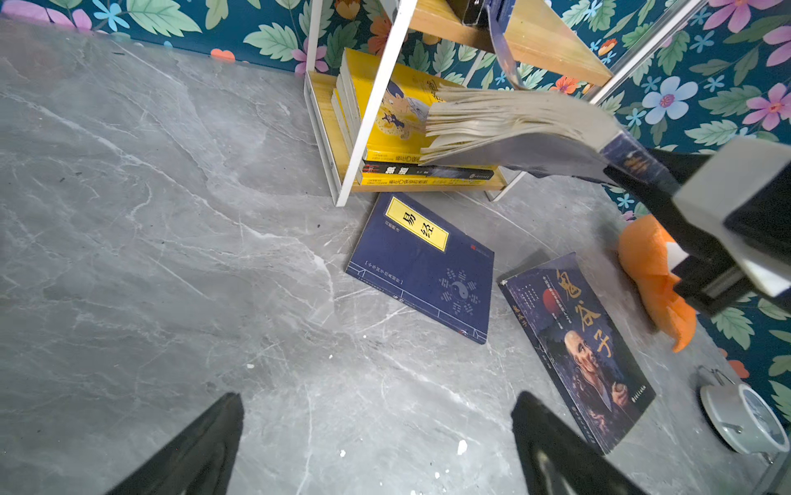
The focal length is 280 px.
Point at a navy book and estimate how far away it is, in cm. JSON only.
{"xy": [415, 258], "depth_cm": 34.8}
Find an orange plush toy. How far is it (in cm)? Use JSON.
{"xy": [647, 241], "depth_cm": 48.0}
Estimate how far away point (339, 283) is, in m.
0.306
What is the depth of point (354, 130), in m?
0.329
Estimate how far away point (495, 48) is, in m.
0.204
